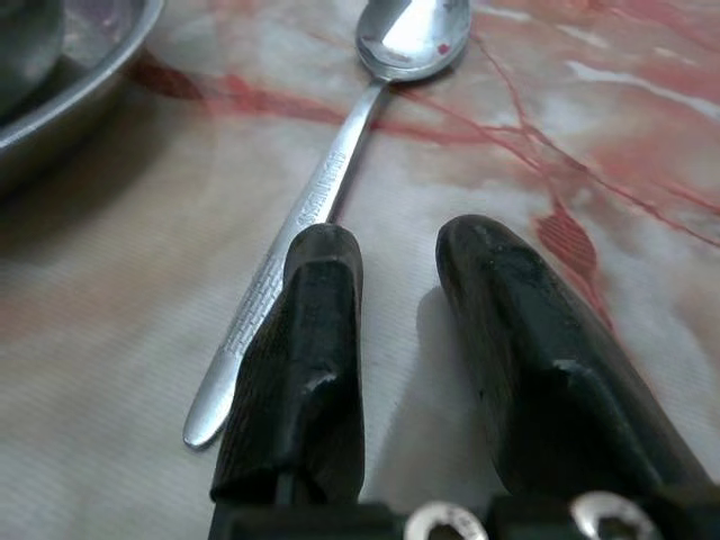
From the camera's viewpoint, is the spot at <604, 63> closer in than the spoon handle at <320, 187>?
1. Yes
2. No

2.

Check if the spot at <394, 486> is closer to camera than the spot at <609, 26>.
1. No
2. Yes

2.

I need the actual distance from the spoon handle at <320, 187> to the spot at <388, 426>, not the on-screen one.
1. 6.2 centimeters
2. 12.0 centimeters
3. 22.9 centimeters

1.

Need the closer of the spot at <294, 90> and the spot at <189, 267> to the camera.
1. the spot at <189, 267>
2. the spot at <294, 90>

1.

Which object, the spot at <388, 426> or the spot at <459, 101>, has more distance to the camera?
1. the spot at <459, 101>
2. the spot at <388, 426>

1.

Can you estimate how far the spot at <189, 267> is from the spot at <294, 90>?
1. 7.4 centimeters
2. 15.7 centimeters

1.

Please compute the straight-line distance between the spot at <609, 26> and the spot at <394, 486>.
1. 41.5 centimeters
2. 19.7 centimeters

2.

